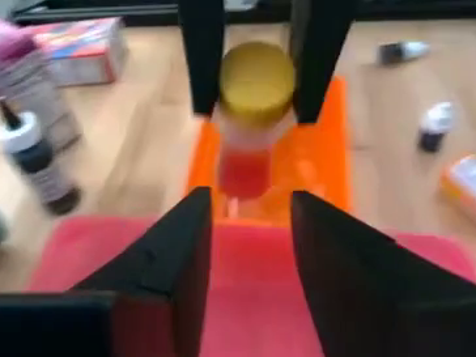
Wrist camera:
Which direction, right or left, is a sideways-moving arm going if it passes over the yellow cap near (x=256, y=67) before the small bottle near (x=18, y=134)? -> Left.
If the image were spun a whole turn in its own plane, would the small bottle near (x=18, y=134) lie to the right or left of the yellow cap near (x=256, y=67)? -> Left.
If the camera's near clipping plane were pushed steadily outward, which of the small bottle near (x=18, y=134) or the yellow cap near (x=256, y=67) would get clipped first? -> The yellow cap.
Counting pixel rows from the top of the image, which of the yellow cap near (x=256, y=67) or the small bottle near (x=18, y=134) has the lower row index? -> The yellow cap.
